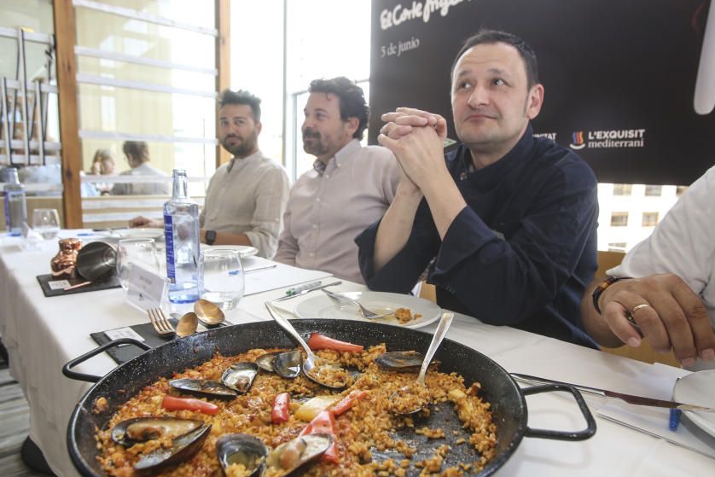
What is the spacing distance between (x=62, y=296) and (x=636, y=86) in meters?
2.43

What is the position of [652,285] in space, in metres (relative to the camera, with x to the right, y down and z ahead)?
(0.55, 0.09, 0.84)

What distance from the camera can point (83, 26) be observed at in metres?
3.73

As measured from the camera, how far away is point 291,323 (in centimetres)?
85

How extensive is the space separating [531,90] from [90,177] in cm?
360

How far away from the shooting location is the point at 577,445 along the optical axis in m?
0.56

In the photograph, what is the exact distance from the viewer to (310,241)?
2426 mm

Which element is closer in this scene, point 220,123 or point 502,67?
point 502,67

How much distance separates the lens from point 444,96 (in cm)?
299

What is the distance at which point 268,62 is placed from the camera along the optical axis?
16.6 ft

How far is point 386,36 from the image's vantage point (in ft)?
11.1

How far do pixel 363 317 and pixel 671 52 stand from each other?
1.91 m

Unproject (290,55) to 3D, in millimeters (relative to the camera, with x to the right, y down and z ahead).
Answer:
(-743, -2023, 5030)

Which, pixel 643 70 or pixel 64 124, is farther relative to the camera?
pixel 64 124

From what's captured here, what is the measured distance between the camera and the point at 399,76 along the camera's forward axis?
330 centimetres

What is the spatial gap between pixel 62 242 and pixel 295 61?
3.92 metres

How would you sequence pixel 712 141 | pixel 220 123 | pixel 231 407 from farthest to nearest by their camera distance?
pixel 220 123, pixel 712 141, pixel 231 407

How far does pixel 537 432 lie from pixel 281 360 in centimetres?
43

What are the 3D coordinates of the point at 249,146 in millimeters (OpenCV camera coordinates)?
(-788, -671, 3298)

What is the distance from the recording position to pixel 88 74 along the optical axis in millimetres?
3757

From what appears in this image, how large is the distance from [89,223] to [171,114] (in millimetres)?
1258

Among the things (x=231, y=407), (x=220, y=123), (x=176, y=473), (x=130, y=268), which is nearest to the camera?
(x=176, y=473)

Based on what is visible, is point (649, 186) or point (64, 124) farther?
point (64, 124)
